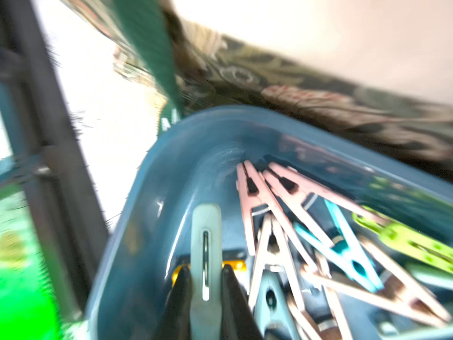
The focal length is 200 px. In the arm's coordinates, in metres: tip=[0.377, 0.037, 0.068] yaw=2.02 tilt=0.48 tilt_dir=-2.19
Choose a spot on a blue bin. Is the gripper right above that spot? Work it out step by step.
Blue bin: at (192, 185)
Where the gripper would land: (205, 276)
Offset right in the image ≈ -0.023 m
Offset up in the image ≈ 0.032 m
Image right, in the arm's axes = (cos(yaw), sin(yaw)) = (cos(2.02), sin(2.02)) = (-0.434, 0.901)
Image up, in the arm's axes = (-sin(yaw), cos(yaw)) = (-0.901, -0.434)
Move = offset right × image right + offset up × image up = -0.023 × (-0.434, 0.901) + 0.032 × (-0.901, -0.434) = (-0.019, -0.035) m
New position = tip + move = (0.377, 0.037) + (-0.019, -0.035) = (0.358, 0.002) m
Distance to move = √((-0.019)² + (-0.035)²) = 0.040 m
Lined up (within 0.02 m)? 0.040 ≥ 0.02, so no
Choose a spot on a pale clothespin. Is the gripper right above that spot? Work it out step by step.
Pale clothespin: at (264, 197)
Where the gripper would land: (205, 276)
Offset right in the image ≈ 0.027 m
Offset up in the image ≈ 0.029 m
Image right, in the arm's axes = (cos(yaw), sin(yaw)) = (cos(2.02), sin(2.02)) = (-0.434, 0.901)
Image up, in the arm's axes = (-sin(yaw), cos(yaw)) = (-0.901, -0.434)
Move = offset right × image right + offset up × image up = 0.027 × (-0.434, 0.901) + 0.029 × (-0.901, -0.434) = (-0.038, 0.012) m
New position = tip + move = (0.377, 0.037) + (-0.038, 0.012) = (0.339, 0.049) m
Distance to move = √((-0.038)² + 0.012²) = 0.040 m
Lined up (within 0.02 m)? 0.040 ≥ 0.02, so no
